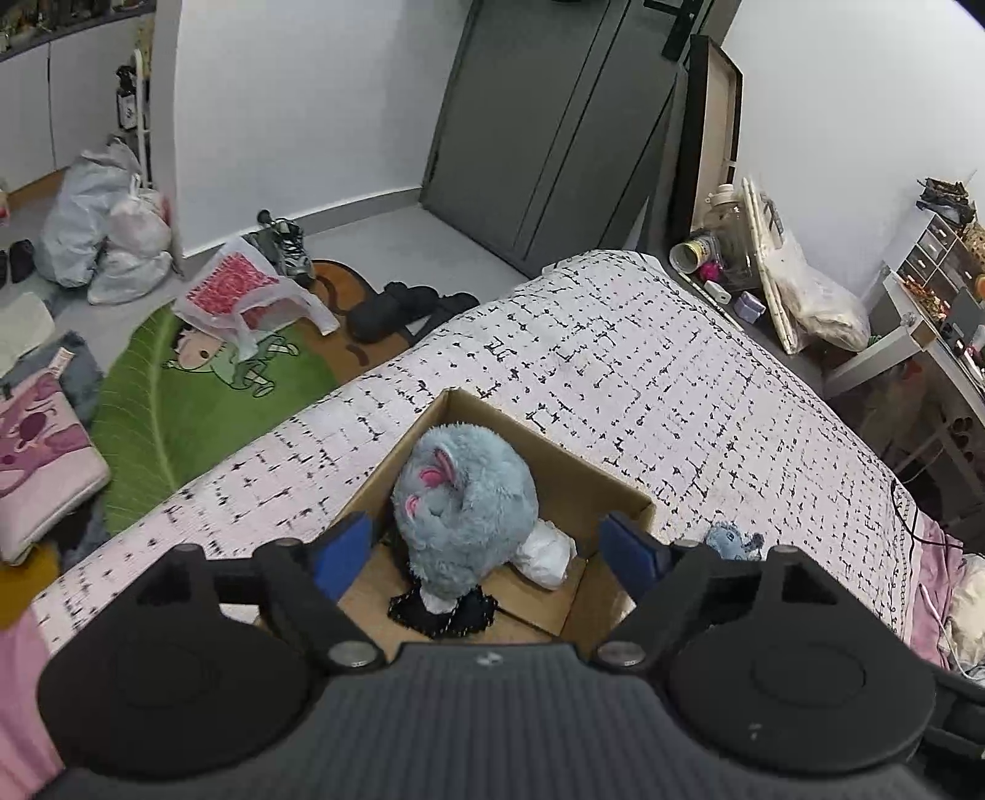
[request] Hey, how wide's the fluffy blue plush at (463, 493)?
[1] 25.4 centimeters [2] 8.4 centimeters [3] 44.0 centimeters [4] 14.6 centimeters
[reply] [2] 8.4 centimeters
[request] Given the white bag at (237, 298) and the fluffy blue plush at (463, 493), return the one closer to the camera.
[1] the white bag [2] the fluffy blue plush
[reply] [2] the fluffy blue plush
[request] Can you tell how far the cardboard box at (576, 493) is from the camera?
[1] 29.6 centimeters [2] 60.3 centimeters [3] 20.7 centimeters [4] 42.3 centimeters
[reply] [1] 29.6 centimeters
